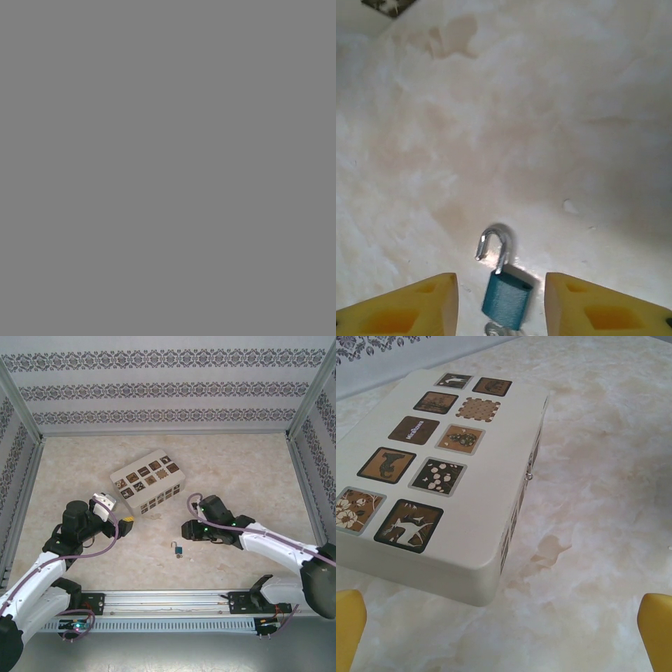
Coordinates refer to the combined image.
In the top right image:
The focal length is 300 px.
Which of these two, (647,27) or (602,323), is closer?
(602,323)

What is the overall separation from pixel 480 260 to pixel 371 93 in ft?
0.498

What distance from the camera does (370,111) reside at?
0.233 metres

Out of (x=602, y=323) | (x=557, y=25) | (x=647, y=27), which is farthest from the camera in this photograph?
(x=557, y=25)

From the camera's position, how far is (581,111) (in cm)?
15.4

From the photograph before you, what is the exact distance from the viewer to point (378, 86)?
0.229 meters

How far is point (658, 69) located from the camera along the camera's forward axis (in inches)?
5.39

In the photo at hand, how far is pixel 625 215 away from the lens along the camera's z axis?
14.3 cm

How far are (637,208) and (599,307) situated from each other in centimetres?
8.2

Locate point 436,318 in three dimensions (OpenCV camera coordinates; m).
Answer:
(-0.015, 0.033, 0.065)

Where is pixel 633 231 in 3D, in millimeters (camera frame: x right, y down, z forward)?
(60, 30, 141)

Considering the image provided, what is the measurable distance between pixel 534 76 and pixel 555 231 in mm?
84

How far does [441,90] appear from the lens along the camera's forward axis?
0.199 m

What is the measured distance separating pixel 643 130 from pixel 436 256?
145 millimetres

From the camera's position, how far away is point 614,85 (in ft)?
0.480

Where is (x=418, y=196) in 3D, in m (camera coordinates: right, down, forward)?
(-0.059, 0.020, 0.208)

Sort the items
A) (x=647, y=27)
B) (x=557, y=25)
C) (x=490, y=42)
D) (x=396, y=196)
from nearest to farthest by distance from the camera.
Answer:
(x=647, y=27), (x=557, y=25), (x=490, y=42), (x=396, y=196)

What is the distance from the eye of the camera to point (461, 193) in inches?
7.48

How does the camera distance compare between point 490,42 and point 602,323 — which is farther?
point 490,42

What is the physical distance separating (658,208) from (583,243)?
0.039m

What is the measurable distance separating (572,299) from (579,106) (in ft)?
0.346

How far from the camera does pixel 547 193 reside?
0.532 feet

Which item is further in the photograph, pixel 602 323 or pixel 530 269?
pixel 530 269
